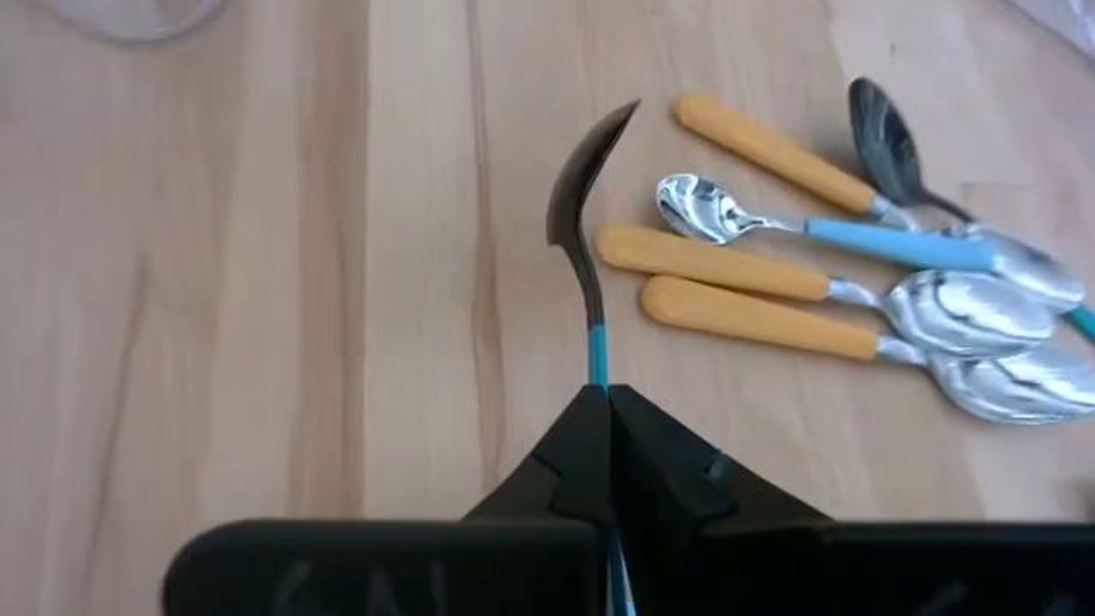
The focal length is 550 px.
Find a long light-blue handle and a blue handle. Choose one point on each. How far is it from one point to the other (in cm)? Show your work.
Long light-blue handle: pixel (929, 250), depth ≈ 23.8 cm
Blue handle: pixel (1085, 324), depth ≈ 25.5 cm
Gap across the image ≈ 9.1 cm
Depth gap = 25.5 - 23.8 = 1.7 cm
Straight-line distance = √(gap across the image² + depth gap²) = √(9.1² + 1.7²) = 9.3 cm
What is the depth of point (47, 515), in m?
0.155
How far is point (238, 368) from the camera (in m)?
0.178
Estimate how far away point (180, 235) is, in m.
0.188
